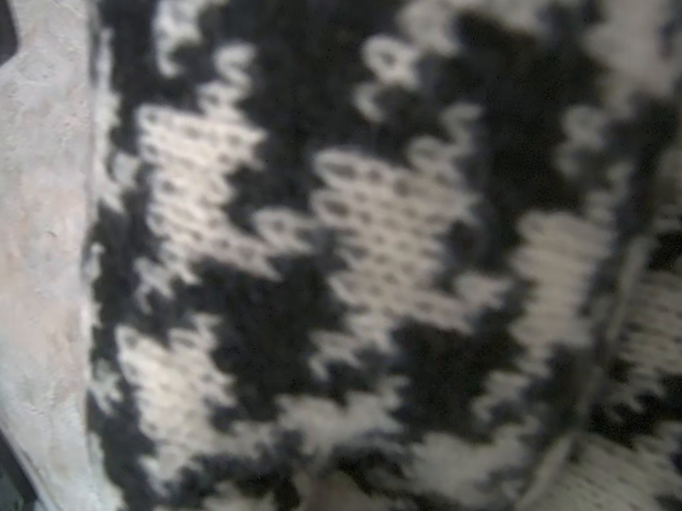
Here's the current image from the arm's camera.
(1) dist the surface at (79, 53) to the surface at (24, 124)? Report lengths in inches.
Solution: 3.0in
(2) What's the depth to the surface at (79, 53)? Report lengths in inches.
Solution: 7.8in
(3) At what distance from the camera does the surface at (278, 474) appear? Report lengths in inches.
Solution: 2.6in
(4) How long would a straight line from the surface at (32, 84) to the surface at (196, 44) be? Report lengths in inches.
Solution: 9.8in
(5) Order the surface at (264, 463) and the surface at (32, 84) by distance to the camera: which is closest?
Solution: The surface at (264, 463)
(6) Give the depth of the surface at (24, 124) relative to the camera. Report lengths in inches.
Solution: 9.4in
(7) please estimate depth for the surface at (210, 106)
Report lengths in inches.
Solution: 1.9in
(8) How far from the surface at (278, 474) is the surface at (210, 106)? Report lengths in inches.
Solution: 1.9in
